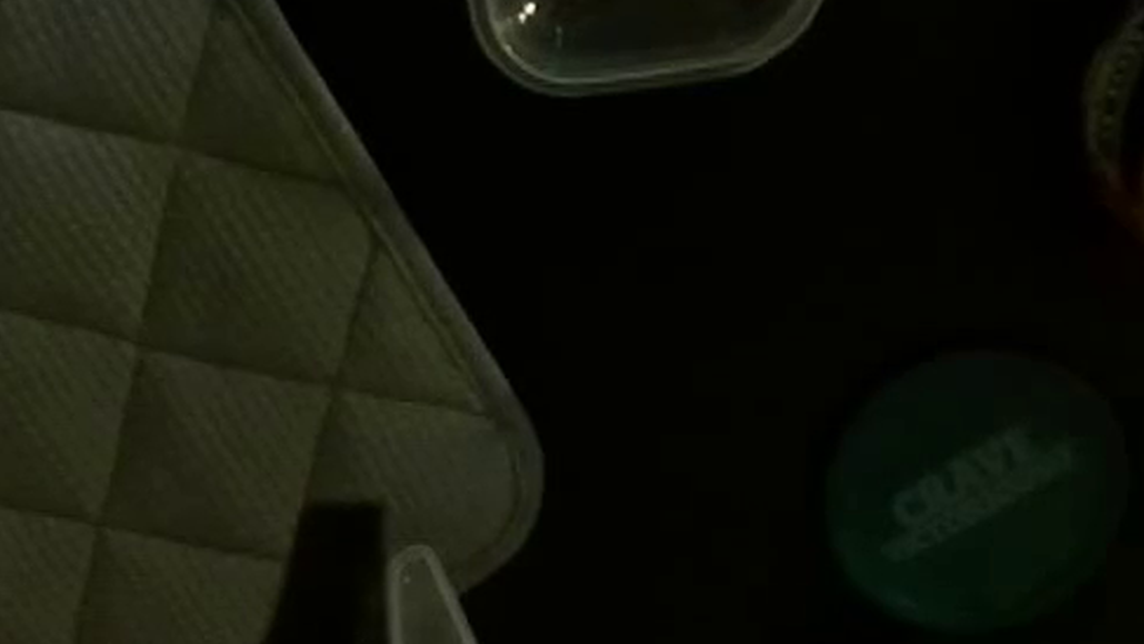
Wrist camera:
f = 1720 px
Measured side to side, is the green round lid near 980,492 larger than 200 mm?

no

